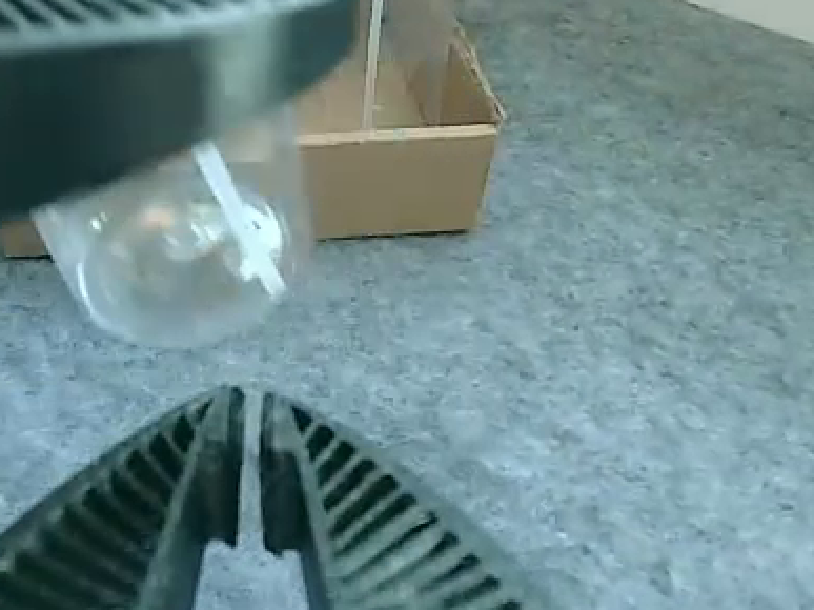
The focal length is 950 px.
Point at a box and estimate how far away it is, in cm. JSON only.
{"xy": [402, 177], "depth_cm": 28.9}
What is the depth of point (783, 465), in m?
0.248
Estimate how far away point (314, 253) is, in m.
0.301
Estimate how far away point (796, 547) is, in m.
0.230
